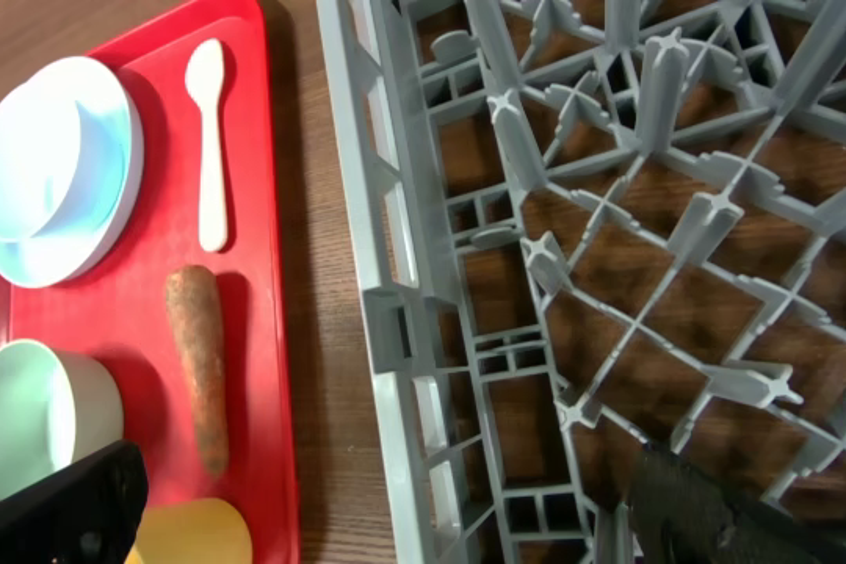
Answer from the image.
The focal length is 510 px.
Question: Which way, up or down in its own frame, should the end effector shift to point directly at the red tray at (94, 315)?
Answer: It's down in the gripper's frame.

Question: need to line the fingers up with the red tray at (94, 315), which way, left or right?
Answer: Pretty sure it's left.

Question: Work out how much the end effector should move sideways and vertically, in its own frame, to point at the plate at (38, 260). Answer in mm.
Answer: The gripper should go 270 millimetres to the left and 76 millimetres down.

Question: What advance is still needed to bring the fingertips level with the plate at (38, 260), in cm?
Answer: About 28.5 centimetres along the axis.

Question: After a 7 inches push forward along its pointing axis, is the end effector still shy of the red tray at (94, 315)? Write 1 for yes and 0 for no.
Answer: 1

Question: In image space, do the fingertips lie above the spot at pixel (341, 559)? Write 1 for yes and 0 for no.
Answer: 1.

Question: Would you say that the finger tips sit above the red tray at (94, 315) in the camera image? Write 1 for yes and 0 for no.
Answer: 0.

